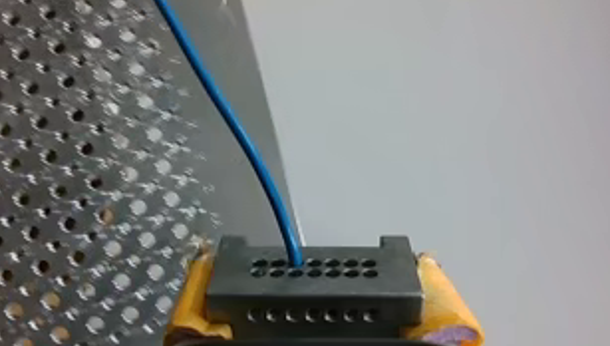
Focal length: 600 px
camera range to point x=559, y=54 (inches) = 17.7
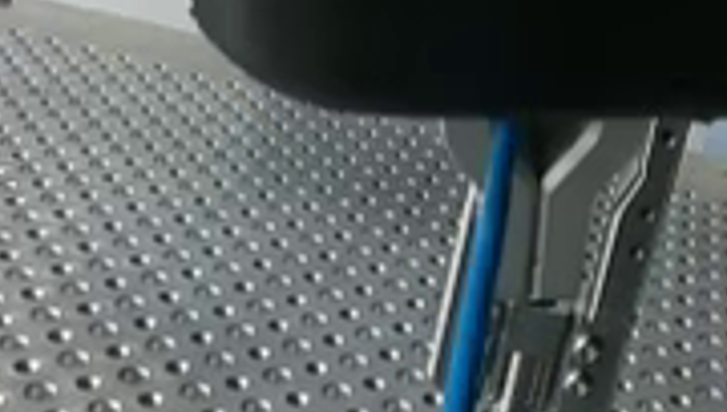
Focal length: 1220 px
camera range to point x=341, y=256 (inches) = 19.2
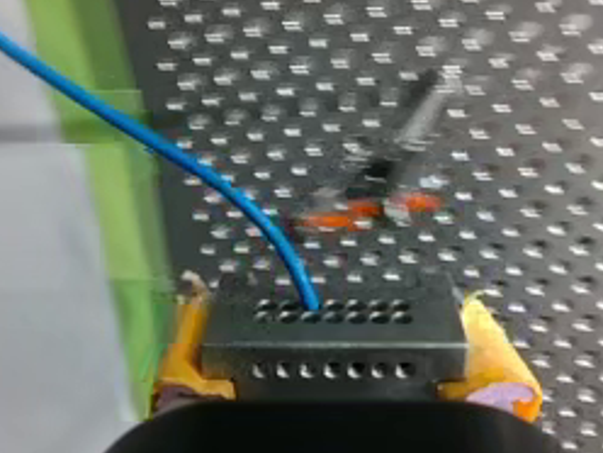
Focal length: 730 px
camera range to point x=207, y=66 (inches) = 14.1
